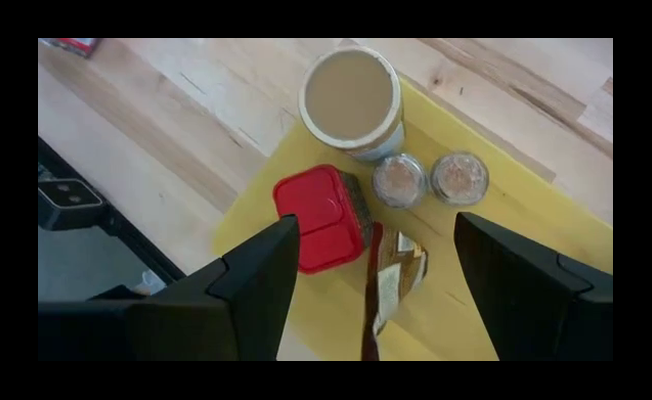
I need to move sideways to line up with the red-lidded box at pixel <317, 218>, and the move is 3.3 cm left.
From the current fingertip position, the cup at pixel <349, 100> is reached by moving 1.3 cm left, 2.9 cm up and 9.3 cm forward.
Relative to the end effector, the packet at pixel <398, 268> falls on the right.
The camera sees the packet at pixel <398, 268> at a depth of 23.4 cm.
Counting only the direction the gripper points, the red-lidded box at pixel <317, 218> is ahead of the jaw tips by 9.5 cm.
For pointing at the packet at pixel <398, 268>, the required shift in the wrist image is down.
